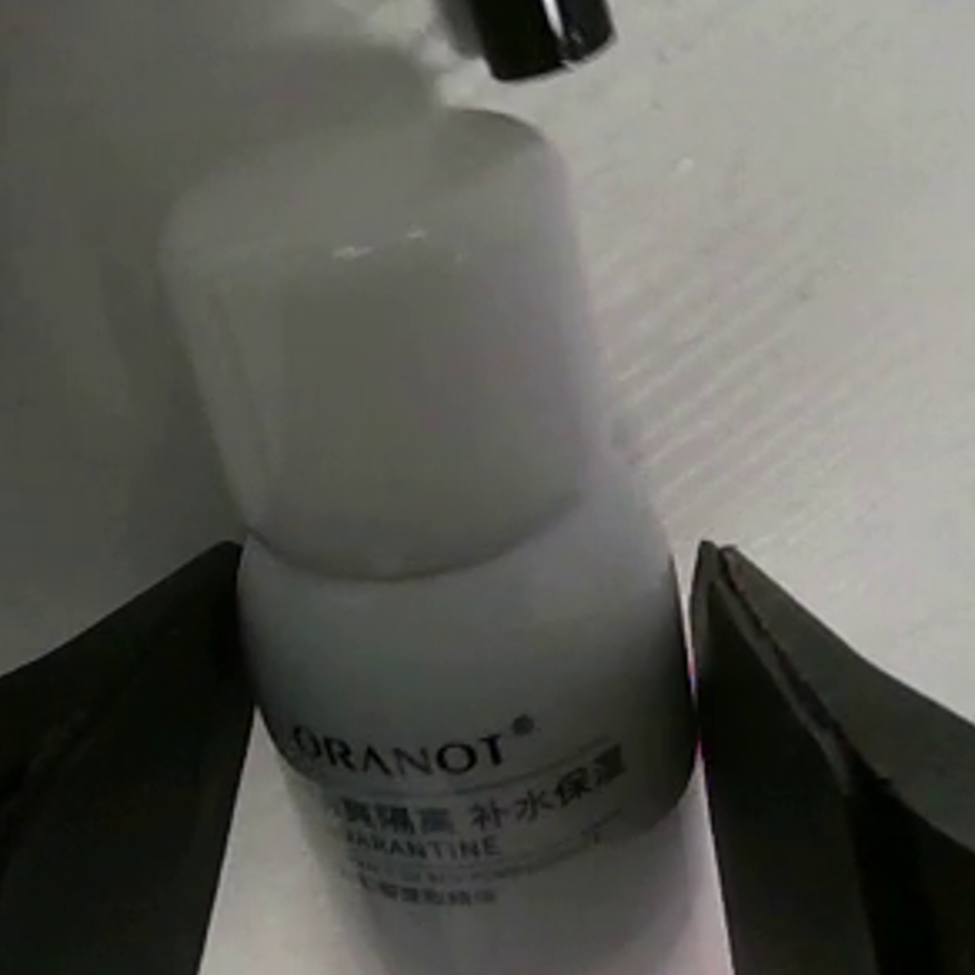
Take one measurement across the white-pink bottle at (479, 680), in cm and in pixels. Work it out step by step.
Physical size: about 4.2 cm
Opposite edges: (269, 727), (683, 635)
Apparent size = sqrt((683 - 269)^2 + (727 - 635)^2) = 424 px
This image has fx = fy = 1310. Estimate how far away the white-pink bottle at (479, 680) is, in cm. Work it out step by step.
Depth = focal length * physical size / apparent size = 1310 * 4.2 / 424 = 13.0 cm
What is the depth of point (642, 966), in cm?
14.1
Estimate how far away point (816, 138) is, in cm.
15.1
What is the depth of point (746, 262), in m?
0.15
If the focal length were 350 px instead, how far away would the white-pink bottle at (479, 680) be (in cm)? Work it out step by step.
Depth = focal length * physical size / apparent size = 350 * 4.2 / 424 = 3.5 cm
